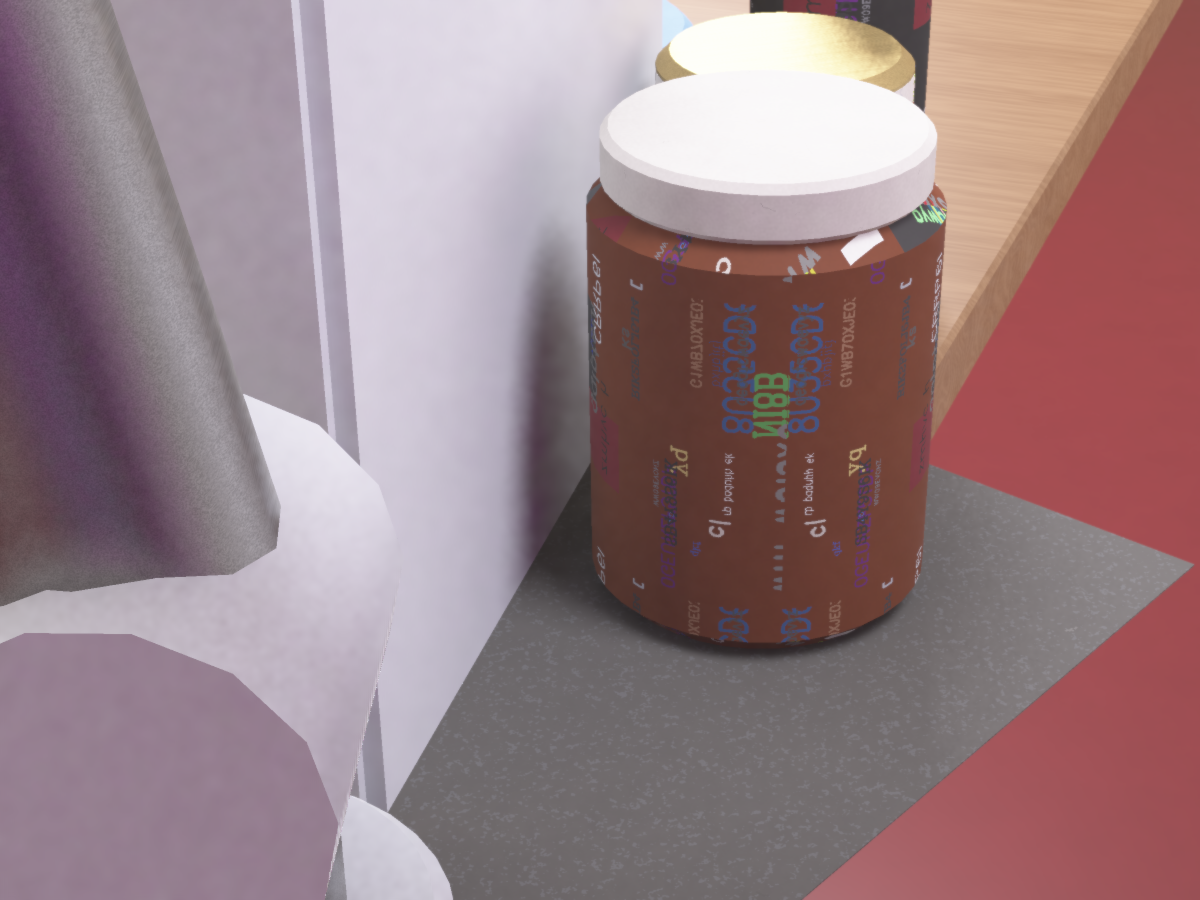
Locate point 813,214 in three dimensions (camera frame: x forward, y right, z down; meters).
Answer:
(0.482, 0.048, -0.053)

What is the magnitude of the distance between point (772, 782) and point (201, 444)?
0.660ft

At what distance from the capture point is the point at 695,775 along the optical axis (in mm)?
497

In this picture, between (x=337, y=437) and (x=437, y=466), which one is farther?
(x=437, y=466)

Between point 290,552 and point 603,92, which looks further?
point 603,92

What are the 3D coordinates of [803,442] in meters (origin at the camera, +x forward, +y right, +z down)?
(0.506, 0.048, -0.002)

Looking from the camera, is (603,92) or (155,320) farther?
(603,92)

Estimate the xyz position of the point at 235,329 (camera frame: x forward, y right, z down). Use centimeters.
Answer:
(43.0, -7.3, -2.4)

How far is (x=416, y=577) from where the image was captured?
0.49 metres

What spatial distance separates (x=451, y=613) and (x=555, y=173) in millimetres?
120

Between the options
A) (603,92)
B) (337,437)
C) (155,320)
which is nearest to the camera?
(155,320)

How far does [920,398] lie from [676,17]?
393 mm

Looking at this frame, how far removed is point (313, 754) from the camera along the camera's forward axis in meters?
0.34

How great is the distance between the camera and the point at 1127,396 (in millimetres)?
2412

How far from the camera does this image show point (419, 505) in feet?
1.58

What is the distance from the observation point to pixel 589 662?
0.54 metres

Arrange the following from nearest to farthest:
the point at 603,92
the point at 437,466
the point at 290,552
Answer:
the point at 290,552, the point at 437,466, the point at 603,92

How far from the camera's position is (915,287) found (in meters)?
0.50

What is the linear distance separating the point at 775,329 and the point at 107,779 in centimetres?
20.9

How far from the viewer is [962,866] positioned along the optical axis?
1.72 meters

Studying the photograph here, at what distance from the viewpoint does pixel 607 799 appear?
0.49 m

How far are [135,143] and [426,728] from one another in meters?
0.22

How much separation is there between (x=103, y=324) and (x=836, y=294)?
0.21 metres
